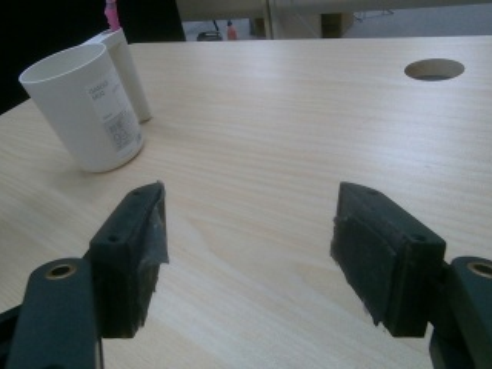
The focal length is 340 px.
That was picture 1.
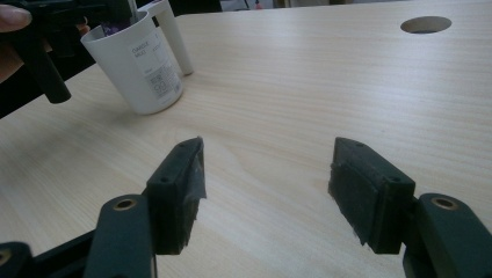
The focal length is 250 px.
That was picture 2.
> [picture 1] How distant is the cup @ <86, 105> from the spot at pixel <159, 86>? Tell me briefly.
Estimated: 19.0 cm.
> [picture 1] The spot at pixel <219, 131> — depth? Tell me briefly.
Its depth is about 32.5 cm.
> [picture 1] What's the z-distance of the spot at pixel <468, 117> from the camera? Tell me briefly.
27.0 cm.
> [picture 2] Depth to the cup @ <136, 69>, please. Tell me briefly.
Around 26.1 cm.
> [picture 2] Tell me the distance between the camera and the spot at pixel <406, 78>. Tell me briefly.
It's about 23.5 cm away.
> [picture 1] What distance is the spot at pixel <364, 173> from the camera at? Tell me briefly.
24.4 cm, roughly.
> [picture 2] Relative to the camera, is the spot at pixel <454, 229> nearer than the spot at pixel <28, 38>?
yes
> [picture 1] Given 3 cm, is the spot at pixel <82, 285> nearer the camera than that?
no
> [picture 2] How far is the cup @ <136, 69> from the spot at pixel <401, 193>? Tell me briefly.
26.2 cm or so.
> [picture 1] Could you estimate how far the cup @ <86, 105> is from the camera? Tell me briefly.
The cup @ <86, 105> sits about 26.2 cm away.
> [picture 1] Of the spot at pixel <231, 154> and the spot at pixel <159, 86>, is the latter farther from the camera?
yes
